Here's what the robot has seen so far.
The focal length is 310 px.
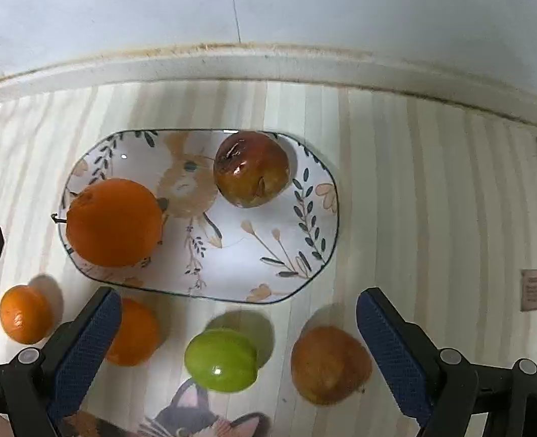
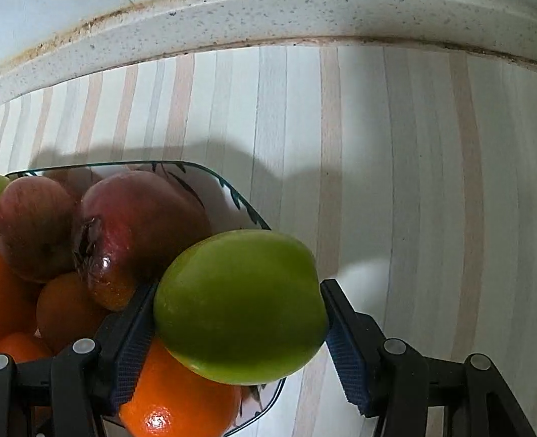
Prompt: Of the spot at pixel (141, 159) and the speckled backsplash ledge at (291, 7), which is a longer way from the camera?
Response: The spot at pixel (141, 159).

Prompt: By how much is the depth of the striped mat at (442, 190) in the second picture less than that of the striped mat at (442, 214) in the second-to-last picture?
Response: 14.5 cm.

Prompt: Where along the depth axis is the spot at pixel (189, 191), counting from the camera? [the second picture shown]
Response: 13.8 cm.

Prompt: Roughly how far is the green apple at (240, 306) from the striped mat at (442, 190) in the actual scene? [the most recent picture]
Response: 12.6 cm.

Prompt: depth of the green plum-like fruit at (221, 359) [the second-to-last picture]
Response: 21.8 cm.

